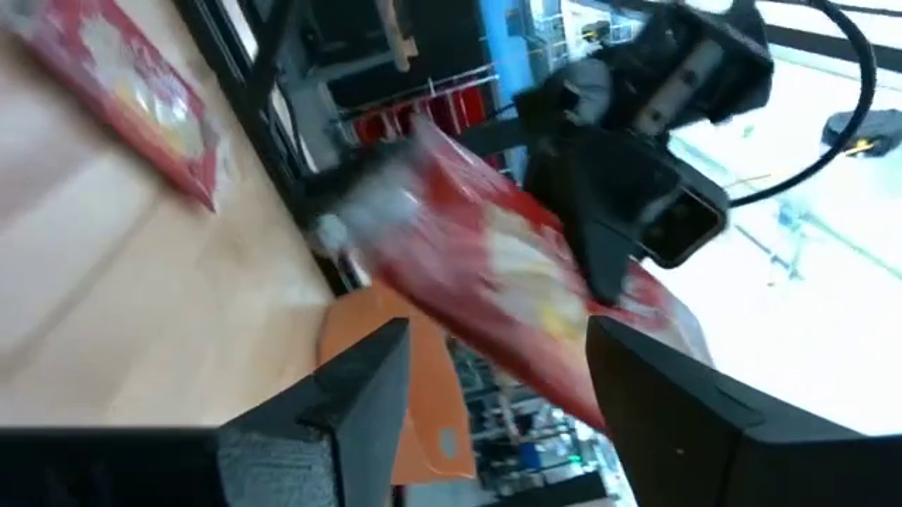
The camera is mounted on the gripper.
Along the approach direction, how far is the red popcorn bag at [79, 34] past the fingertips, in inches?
The red popcorn bag at [79, 34]: 7.7 in.
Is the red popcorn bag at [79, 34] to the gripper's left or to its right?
Confirmed: left.
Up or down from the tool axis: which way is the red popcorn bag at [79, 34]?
You'd move up.
